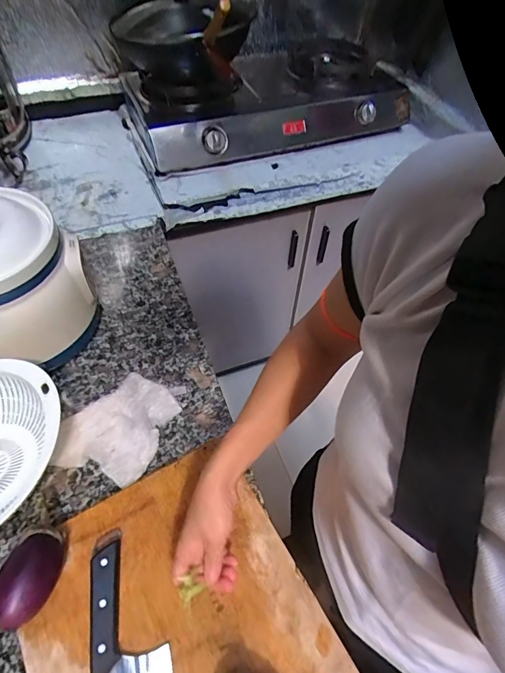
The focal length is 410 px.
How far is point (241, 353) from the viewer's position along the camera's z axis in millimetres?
1393

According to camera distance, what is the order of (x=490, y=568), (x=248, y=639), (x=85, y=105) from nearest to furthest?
(x=490, y=568), (x=248, y=639), (x=85, y=105)

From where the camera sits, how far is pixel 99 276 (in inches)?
30.32

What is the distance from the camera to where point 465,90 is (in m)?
1.000

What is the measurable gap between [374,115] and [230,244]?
1.584 feet

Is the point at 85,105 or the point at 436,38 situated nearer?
the point at 436,38

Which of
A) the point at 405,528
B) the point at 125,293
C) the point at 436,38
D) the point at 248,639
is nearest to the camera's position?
the point at 405,528

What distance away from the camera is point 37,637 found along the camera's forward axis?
43.7cm

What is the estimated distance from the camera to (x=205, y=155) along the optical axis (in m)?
0.946

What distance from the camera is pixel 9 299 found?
20.25 inches

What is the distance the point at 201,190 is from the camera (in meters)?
0.927

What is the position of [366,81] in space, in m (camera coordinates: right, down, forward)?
(0.291, -0.654, 1.040)

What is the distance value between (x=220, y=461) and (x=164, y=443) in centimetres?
18.2

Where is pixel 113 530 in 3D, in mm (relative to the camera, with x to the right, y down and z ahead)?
(-170, 237, 495)

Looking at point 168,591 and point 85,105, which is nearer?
point 168,591

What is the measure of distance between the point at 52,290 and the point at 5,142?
2.049 ft

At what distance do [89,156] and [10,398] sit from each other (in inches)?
28.50

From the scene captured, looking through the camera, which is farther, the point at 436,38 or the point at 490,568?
the point at 436,38

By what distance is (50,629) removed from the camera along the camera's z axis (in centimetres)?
44.1

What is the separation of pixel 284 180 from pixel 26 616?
3.020ft

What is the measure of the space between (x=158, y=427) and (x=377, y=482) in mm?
386

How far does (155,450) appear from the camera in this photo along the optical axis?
57.1 centimetres

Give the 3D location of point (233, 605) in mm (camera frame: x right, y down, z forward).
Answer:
(-21, 306, 460)
